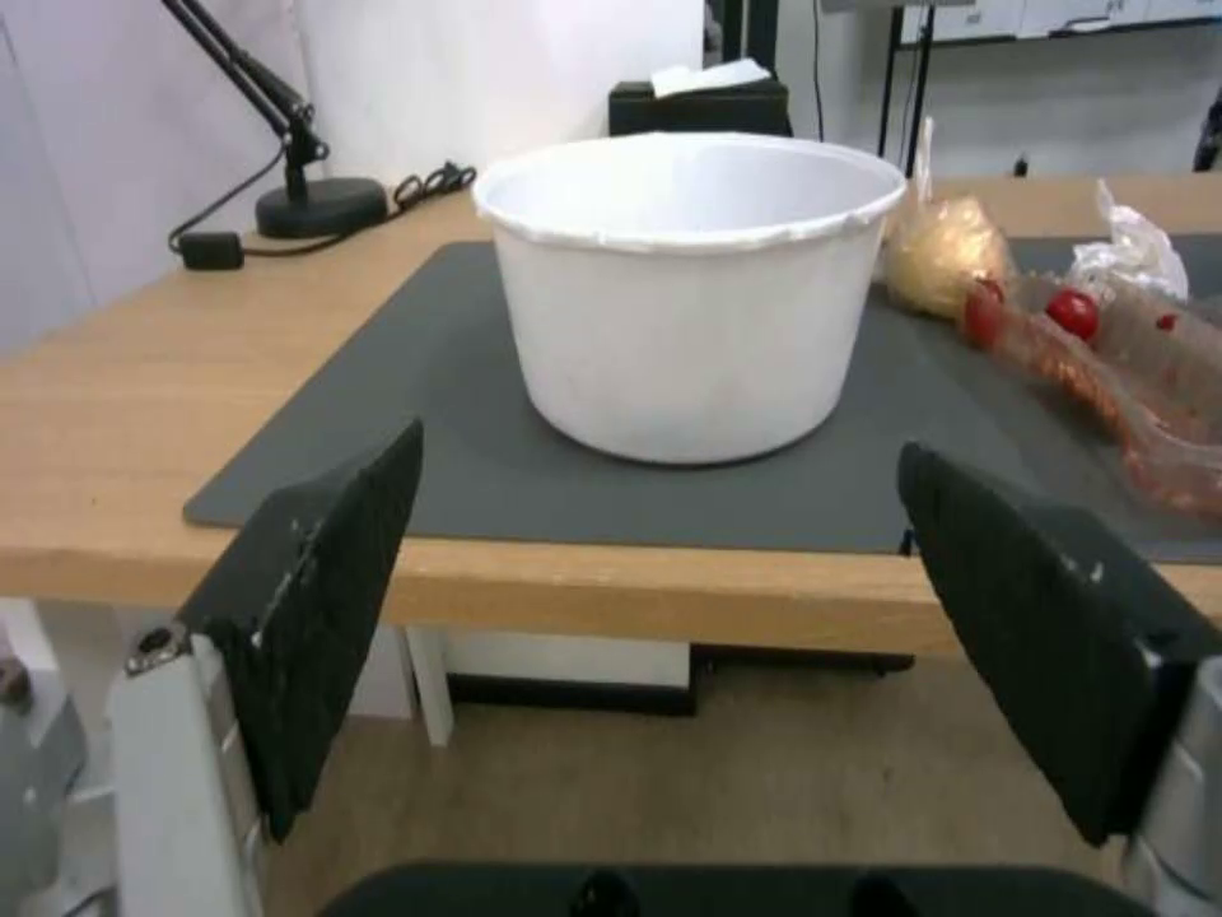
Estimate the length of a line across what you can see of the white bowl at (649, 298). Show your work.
Actual size ≈ 18.0 cm
Opposite edges: (507, 298), (864, 298)
Apparent size = 864 - 507 = 357 px
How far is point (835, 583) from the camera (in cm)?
26.6
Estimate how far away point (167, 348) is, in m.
0.476
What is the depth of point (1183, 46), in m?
2.658
